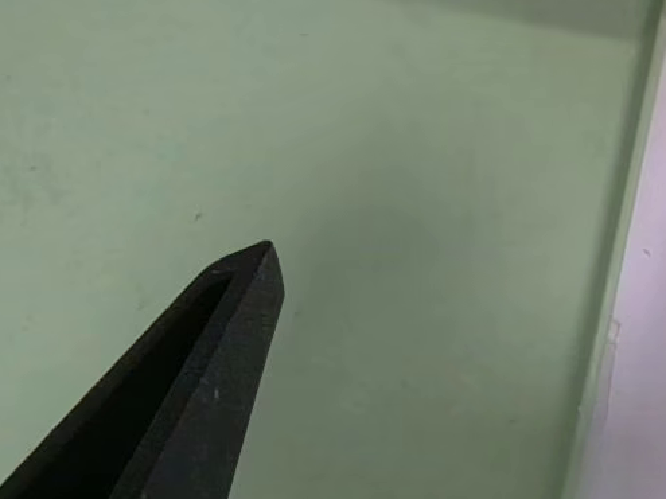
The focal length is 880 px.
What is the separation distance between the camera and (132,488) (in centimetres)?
8.1

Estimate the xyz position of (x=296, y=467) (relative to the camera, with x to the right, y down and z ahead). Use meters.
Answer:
(-0.008, 0.055, 0.224)

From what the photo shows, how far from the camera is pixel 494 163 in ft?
0.797

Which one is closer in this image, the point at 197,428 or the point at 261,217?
the point at 197,428

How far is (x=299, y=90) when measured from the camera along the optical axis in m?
0.266

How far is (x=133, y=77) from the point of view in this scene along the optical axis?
28.0cm

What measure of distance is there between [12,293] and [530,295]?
141mm

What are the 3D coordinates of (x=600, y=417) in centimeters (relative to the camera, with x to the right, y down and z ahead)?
(6.7, 4.3, 21.1)

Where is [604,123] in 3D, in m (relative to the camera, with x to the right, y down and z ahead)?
(0.076, -0.036, 0.240)

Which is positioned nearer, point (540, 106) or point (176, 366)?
point (176, 366)

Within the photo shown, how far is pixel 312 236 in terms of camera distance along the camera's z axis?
0.247 metres

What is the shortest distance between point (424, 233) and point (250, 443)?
0.233ft

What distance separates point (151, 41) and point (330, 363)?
117mm

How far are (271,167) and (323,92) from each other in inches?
1.08

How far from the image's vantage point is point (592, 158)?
237mm

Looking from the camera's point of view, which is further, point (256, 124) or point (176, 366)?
point (256, 124)

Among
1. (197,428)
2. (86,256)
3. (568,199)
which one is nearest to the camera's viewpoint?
(197,428)

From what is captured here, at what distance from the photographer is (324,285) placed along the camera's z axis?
24.1 cm

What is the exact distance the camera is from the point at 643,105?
0.767 feet

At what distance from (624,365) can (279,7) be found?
0.492 feet

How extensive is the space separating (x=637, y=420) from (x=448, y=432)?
0.048 m

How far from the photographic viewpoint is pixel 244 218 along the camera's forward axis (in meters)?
0.254

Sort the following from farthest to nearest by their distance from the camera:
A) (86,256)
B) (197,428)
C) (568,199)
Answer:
1. (86,256)
2. (568,199)
3. (197,428)
